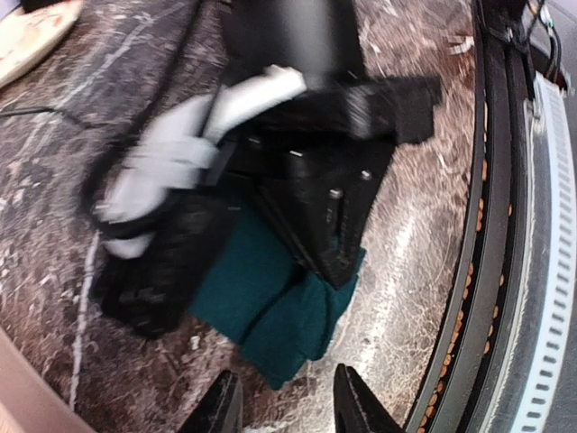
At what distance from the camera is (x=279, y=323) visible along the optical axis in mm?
153

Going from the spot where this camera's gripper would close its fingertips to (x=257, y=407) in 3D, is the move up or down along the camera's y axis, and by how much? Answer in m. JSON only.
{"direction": "down", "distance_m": 0.057}

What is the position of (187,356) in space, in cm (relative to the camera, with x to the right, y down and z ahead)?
(-5.4, 8.1, 16.3)

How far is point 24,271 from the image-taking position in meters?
0.175

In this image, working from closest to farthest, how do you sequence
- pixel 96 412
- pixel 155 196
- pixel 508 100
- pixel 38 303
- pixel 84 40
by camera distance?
pixel 155 196
pixel 96 412
pixel 38 303
pixel 508 100
pixel 84 40

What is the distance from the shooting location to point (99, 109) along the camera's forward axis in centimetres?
22.0

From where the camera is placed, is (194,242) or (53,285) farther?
(53,285)

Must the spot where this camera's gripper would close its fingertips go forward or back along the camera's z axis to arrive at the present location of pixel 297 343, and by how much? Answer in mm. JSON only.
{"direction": "forward", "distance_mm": 56}

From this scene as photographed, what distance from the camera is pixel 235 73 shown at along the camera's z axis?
90 millimetres

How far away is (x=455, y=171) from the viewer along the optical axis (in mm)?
204

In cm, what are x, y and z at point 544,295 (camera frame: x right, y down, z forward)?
(19.8, 5.8, 16.9)

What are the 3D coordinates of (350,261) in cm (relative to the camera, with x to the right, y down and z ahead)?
(3.5, 2.2, 15.5)

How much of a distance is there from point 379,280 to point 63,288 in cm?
20.9

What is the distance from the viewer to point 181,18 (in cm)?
25.8

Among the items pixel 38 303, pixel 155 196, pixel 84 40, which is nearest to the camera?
pixel 155 196

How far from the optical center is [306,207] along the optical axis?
4.17 inches

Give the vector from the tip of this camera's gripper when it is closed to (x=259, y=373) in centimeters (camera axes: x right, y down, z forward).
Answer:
(-1.5, 3.7, 7.0)

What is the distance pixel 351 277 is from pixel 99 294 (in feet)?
0.400

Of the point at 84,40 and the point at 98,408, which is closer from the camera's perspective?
the point at 98,408

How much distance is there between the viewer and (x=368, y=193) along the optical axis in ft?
0.461

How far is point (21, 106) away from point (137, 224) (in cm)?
30.2

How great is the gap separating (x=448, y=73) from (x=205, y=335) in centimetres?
29.3

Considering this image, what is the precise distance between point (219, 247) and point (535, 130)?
306 mm

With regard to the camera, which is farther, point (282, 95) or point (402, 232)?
point (402, 232)

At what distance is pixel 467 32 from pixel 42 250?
46.2cm

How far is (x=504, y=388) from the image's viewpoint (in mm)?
149

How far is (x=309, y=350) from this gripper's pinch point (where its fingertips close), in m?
0.062
